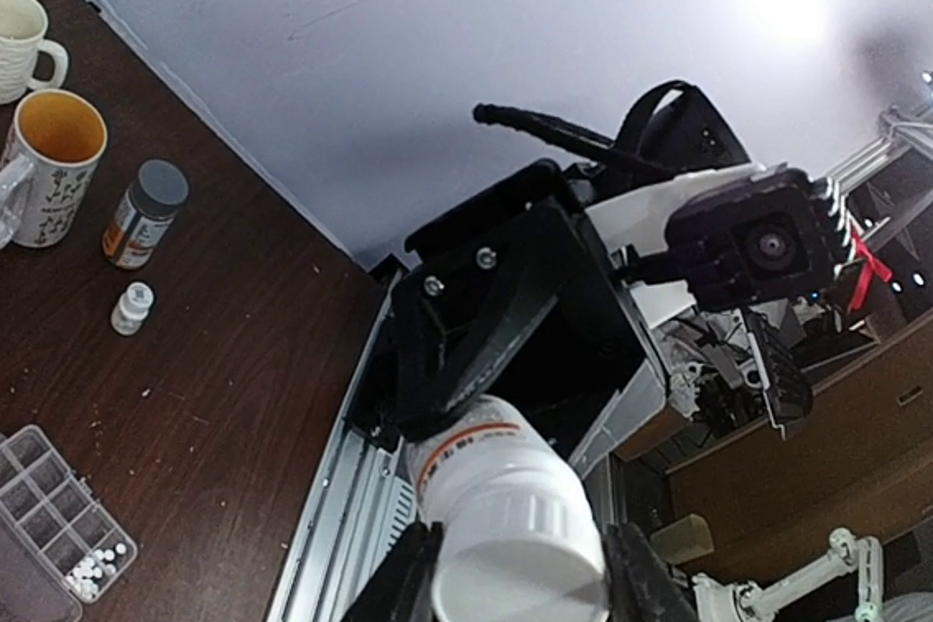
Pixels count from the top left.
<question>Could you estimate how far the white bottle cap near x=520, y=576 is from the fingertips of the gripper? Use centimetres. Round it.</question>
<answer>Around 2 centimetres.</answer>
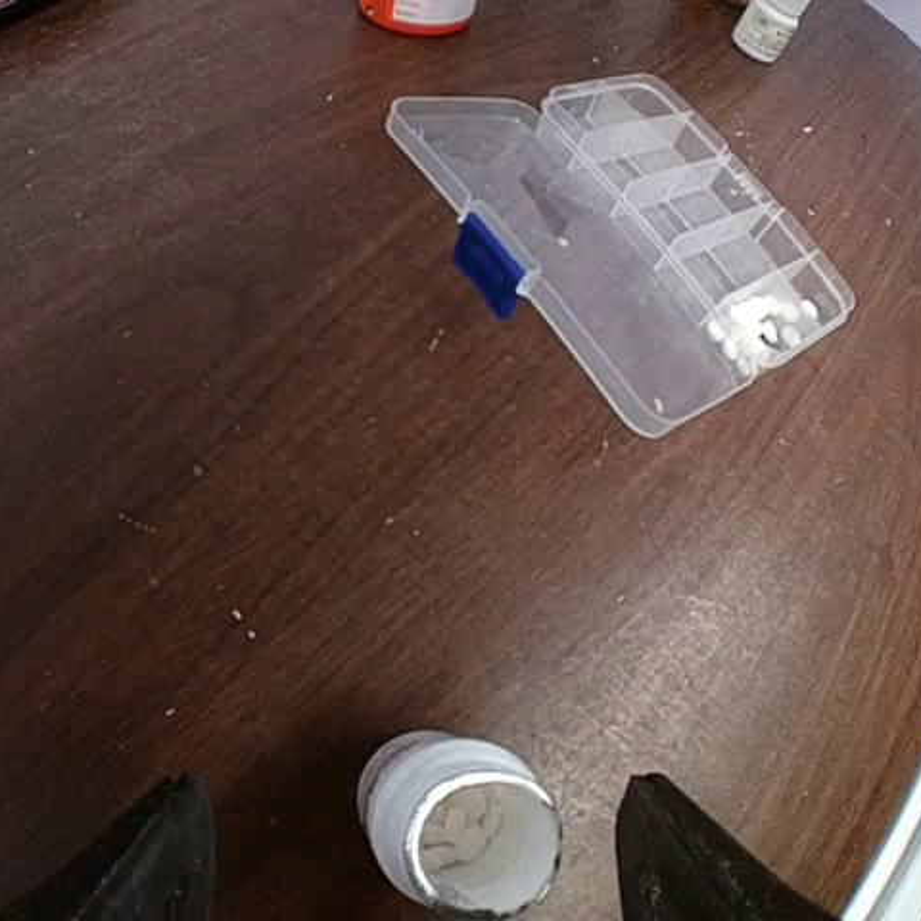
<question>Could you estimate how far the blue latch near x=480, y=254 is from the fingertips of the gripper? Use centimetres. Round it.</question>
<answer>Around 13 centimetres.</answer>
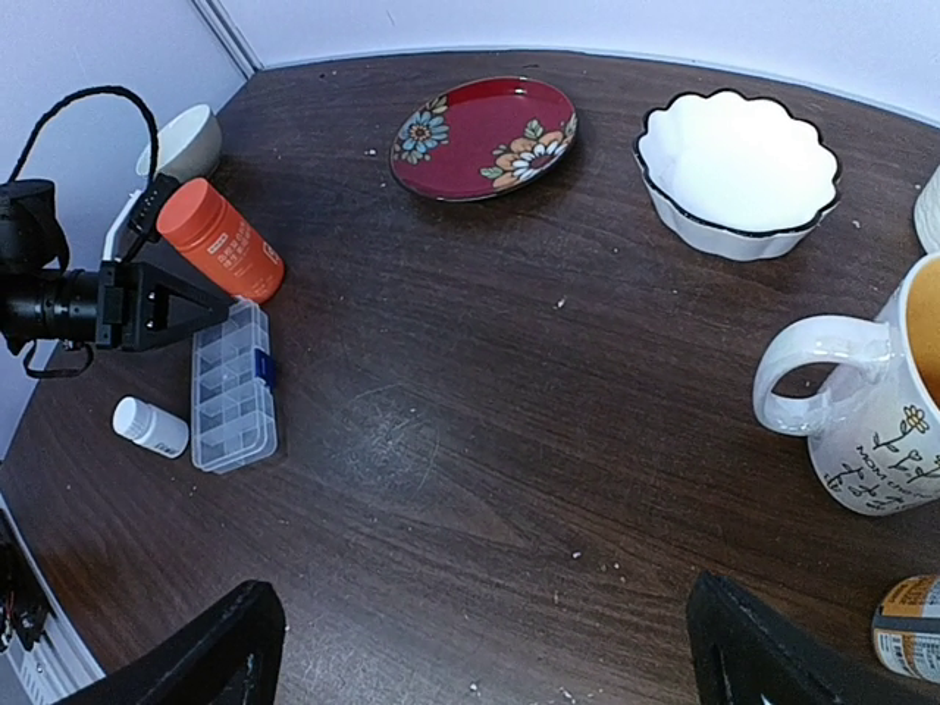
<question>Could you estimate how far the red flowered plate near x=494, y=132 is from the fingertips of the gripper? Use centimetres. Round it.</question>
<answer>Around 38 centimetres.</answer>
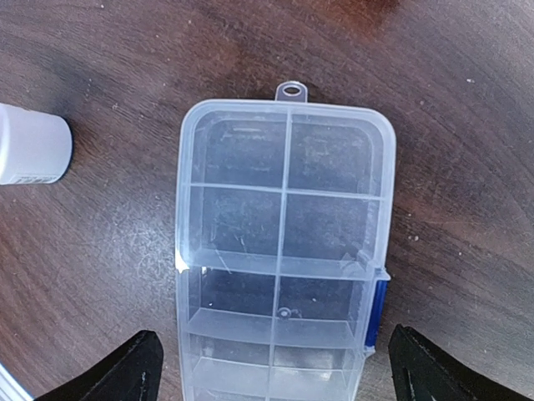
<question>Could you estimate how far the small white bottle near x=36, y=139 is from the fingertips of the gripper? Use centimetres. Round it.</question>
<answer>Around 12 centimetres.</answer>
